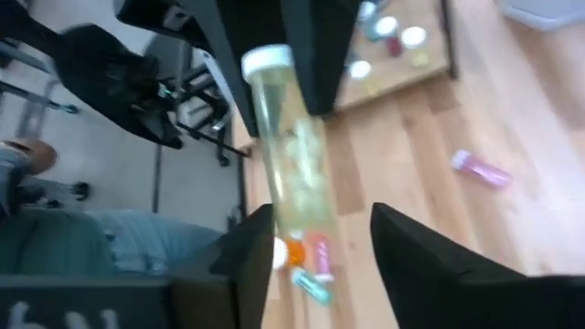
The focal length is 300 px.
Q1. In a selfie-style mirrored version of this photo, is the white cap seen at (413, 37) on the left side?
A1. yes

Q2. Which of the gripper's sides, left or right, faces the white cap seen at (413, 37) from the wrist camera's view?
A2. right

Q3. Moving sideways, through which edge could the pink bottle seen at (466, 163) leave the frame after the shorter trip: left or right?
A3. right

